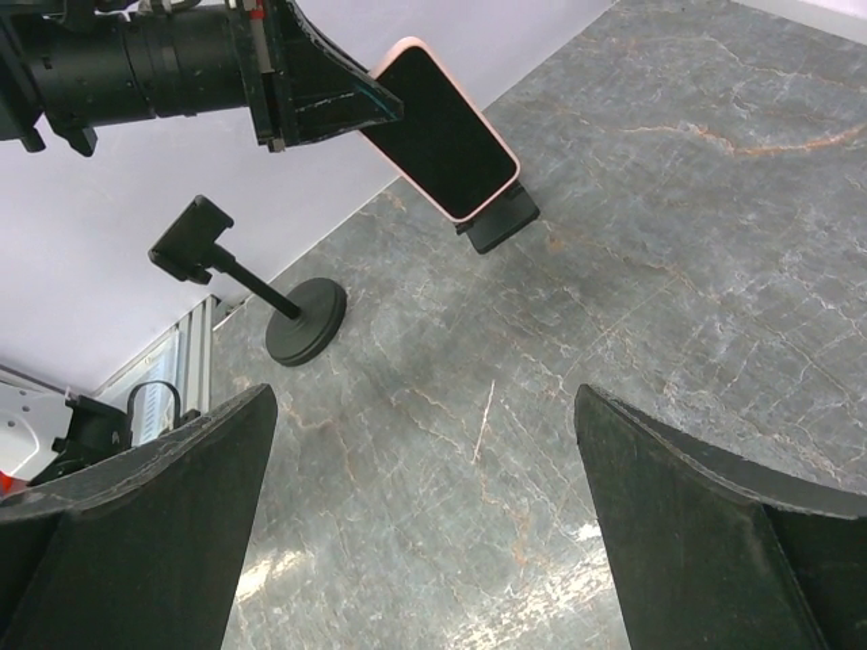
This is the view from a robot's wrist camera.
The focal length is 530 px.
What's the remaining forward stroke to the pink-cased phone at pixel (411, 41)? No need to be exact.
Looks like 29 cm.
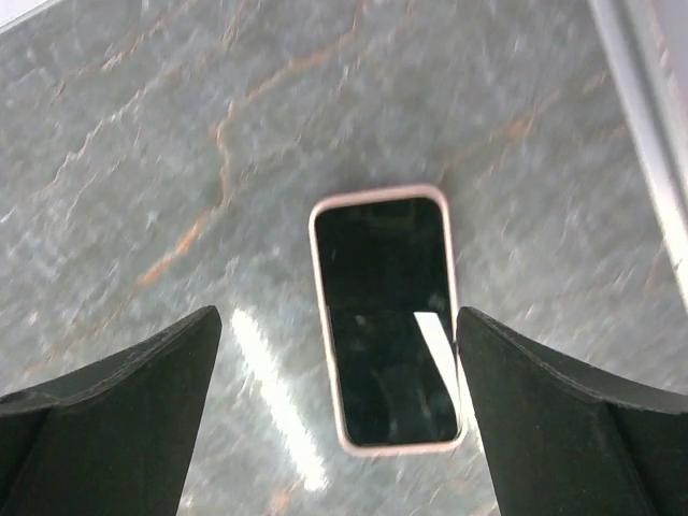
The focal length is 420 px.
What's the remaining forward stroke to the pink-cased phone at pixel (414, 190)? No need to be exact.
Looks like 10 cm.
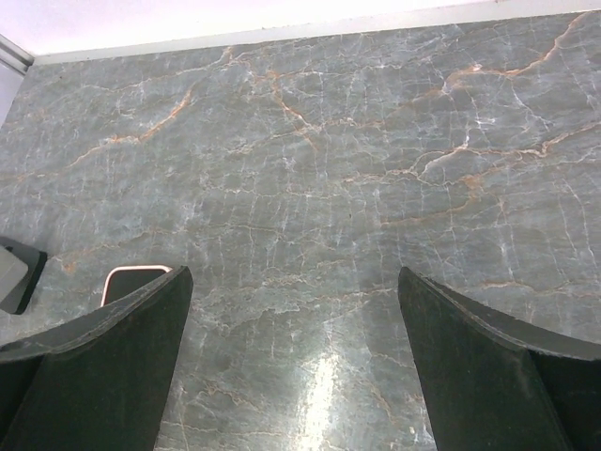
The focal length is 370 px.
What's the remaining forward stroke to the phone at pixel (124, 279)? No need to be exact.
Looks like 10 cm.
